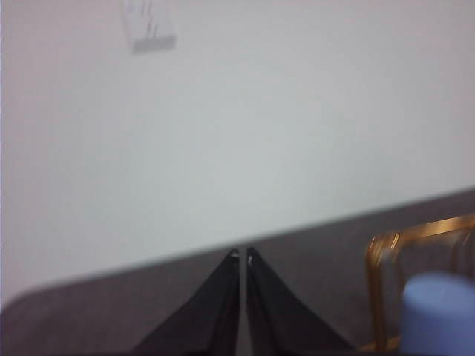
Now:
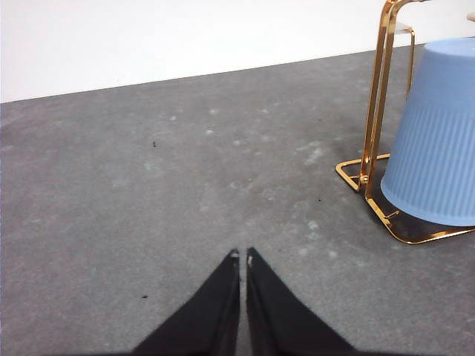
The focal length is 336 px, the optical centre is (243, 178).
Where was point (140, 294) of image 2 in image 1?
out of view
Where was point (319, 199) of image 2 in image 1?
out of view
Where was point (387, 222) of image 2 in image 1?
out of view
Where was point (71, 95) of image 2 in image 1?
[106, 276]
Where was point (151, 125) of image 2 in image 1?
hidden
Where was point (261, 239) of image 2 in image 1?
out of view
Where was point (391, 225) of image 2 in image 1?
out of view
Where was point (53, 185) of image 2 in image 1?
out of view
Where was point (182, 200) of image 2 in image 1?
out of view
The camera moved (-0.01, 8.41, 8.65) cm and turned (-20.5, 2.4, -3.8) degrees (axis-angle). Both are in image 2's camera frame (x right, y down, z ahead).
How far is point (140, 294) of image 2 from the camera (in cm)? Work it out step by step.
Match in image 1: out of view, so can't triangulate
Estimated depth ≈ 25.3 cm
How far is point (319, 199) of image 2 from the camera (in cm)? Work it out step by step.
Match in image 1: out of view, so can't triangulate
Estimated depth ≈ 33.1 cm
